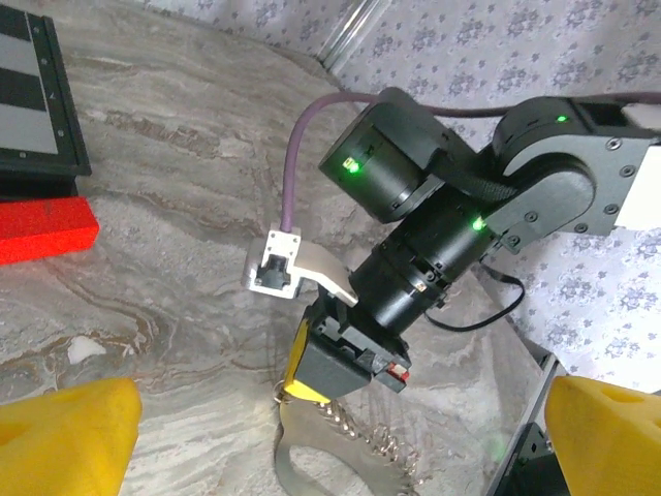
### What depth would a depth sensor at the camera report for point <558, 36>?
24.8 inches

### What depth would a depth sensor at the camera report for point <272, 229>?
9.8 inches

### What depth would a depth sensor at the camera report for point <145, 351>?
11.3 inches

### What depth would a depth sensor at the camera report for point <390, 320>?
10.8 inches

